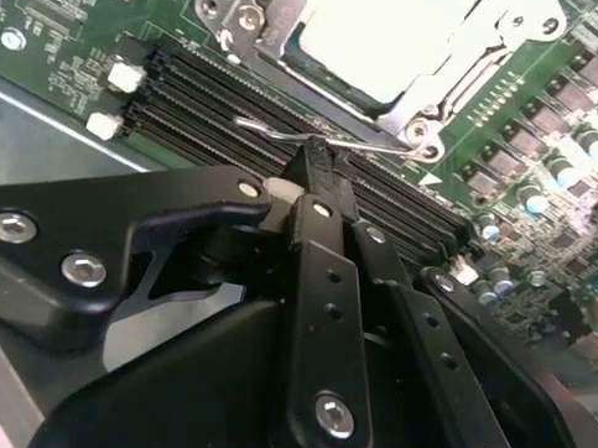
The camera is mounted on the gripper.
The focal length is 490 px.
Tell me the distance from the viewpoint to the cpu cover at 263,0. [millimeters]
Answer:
148
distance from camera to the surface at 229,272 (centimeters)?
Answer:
11.0
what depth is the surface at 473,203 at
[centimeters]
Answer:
19.8
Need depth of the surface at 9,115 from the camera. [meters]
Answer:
0.164
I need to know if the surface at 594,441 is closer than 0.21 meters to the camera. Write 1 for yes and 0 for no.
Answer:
1
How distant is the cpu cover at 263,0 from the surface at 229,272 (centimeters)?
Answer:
8.9
